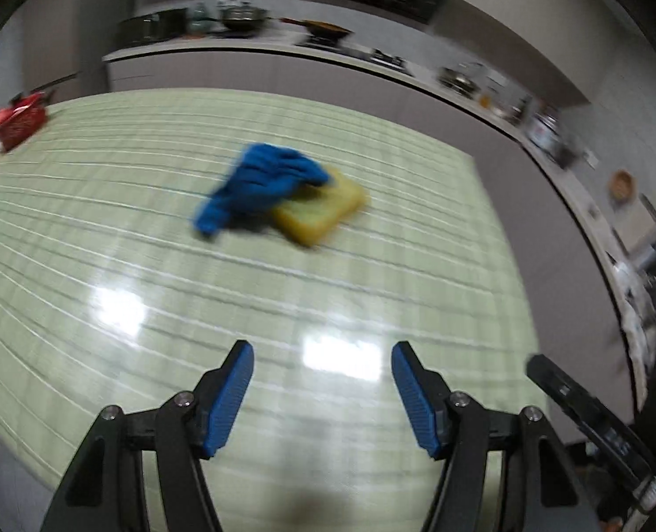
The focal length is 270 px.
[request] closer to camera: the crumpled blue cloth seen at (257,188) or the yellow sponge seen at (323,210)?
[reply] The crumpled blue cloth.
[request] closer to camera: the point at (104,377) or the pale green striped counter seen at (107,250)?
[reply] The point at (104,377).
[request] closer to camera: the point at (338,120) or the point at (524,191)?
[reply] The point at (338,120).
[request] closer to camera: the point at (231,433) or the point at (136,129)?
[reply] The point at (231,433).
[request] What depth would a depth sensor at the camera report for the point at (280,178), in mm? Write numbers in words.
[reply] Two hundred eighteen millimetres.
